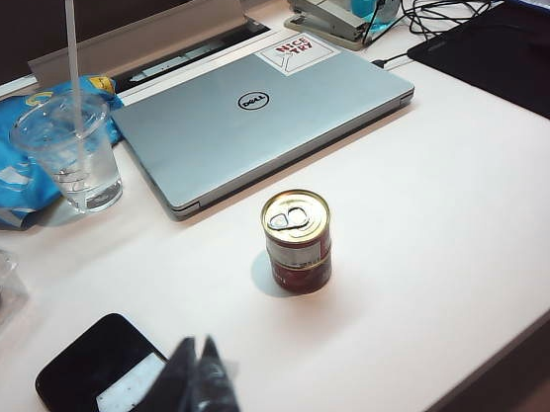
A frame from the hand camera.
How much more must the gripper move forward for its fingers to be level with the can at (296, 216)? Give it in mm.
228
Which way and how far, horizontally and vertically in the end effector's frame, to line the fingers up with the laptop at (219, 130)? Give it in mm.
left 22, down 132
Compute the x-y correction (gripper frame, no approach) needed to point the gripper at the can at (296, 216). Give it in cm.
right 5.0, down 11.9
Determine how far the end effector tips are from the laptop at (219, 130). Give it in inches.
17.7
